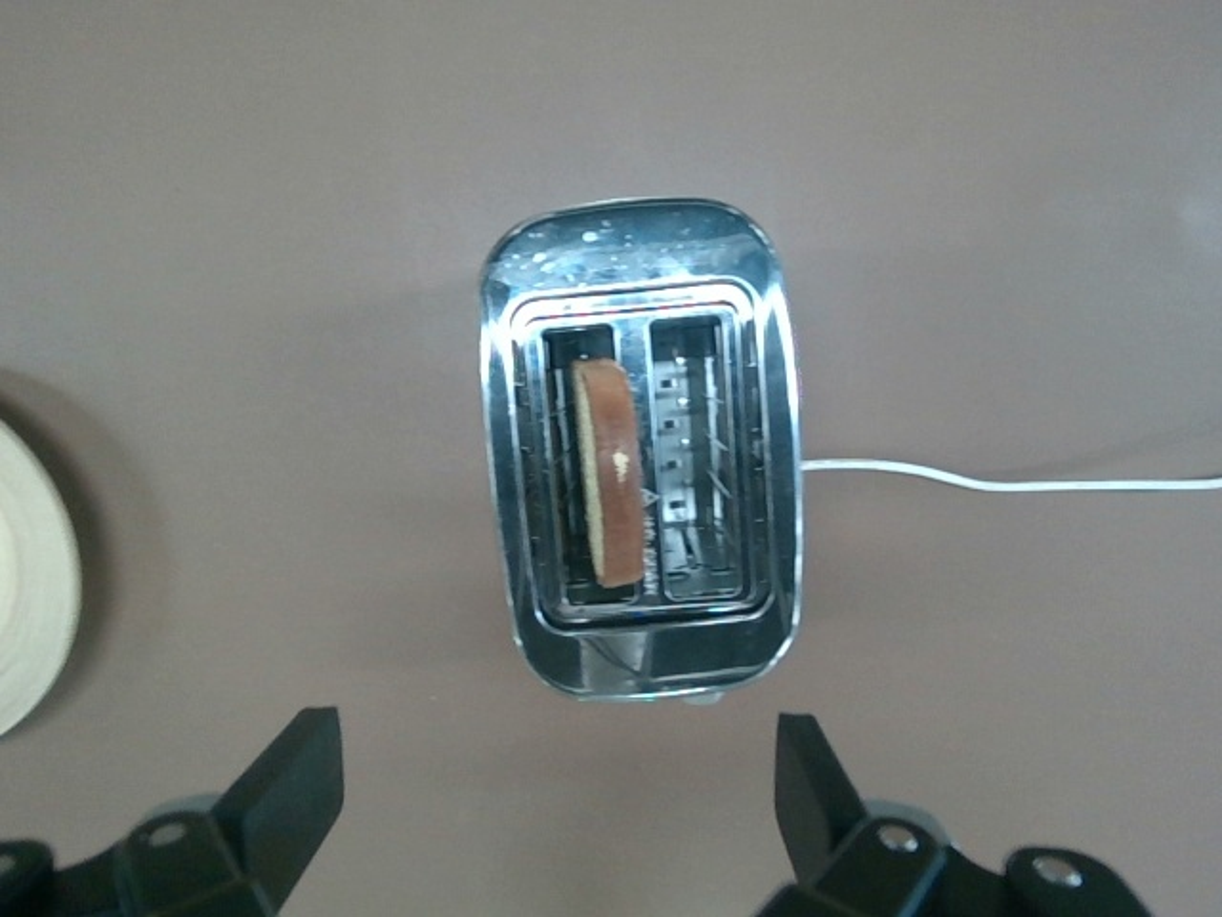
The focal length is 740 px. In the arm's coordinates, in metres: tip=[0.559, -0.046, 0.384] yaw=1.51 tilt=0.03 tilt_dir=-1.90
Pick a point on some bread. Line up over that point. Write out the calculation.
Bread: at (608, 447)
Spot straight below the gripper: (599, 557)
Error right in the picture ≈ 0.005 m
Error up in the picture ≈ 0.048 m
Picture right, in the arm's axes = (cos(yaw), sin(yaw)) = (cos(1.51), sin(1.51)) = (0.061, 0.998)
Picture up, in the arm's axes = (-sin(yaw), cos(yaw)) = (-0.998, 0.061)
Move = error right · picture right + error up · picture up = 0.005 · (0.061, 0.998) + 0.048 · (-0.998, 0.061) = (-0.048, 0.008) m
Goal = tip + move = (0.559, -0.046) + (-0.048, 0.008) = (0.511, -0.038) m
Length of the move = √((-0.048)² + 0.008²) = 0.049 m
Lined up before moving (within 0.02 m)? 0.049 ≥ 0.02, so no
